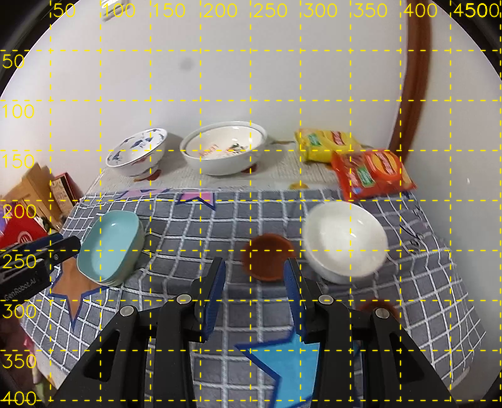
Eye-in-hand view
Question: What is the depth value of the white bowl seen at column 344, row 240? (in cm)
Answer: Around 26.7 centimeters.

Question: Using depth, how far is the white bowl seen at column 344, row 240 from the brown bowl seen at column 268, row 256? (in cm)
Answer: Roughly 11.6 centimeters.

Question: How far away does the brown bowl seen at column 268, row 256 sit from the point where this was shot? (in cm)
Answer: Looks like 26.2 centimeters.

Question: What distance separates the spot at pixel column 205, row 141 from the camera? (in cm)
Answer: It's 46.1 centimeters away.

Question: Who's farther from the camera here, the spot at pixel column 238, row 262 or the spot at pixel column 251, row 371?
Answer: That's the spot at pixel column 238, row 262.

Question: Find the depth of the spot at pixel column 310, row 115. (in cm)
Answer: Roughly 46.7 centimeters from the viewpoint.

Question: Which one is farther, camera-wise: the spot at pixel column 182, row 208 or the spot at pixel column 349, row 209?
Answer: The spot at pixel column 182, row 208 is further.

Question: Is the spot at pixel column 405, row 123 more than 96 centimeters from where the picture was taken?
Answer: Nope

